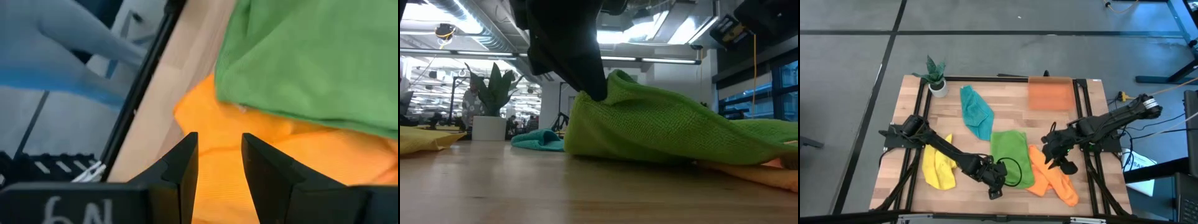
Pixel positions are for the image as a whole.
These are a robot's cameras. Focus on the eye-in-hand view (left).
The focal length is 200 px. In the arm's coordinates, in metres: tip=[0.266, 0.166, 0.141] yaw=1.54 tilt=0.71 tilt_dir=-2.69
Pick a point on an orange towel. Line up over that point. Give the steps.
Orange towel: at (225, 134)
Spot straight below the gripper: (252, 157)
Error right in the picture ≈ -0.029 m
Error up in the picture ≈ 0.027 m
Picture right, in the arm's axes = (cos(yaw), sin(yaw)) = (cos(1.54), sin(1.54)) = (0.031, 1.000)
Picture up, in the arm's axes = (-sin(yaw), cos(yaw)) = (-1.000, 0.031)
Move = error right × picture right + error up × picture up = -0.029 × (0.031, 1.000) + 0.027 × (-1.000, 0.031) = (-0.028, -0.028) m
Goal = tip + move = (0.266, 0.166) + (-0.028, -0.028) = (0.238, 0.138) m
Length of the move = √((-0.028)² + (-0.028)²) = 0.040 m
Lined up before the move (within 0.02 m)? 0.040 ≥ 0.02, so no
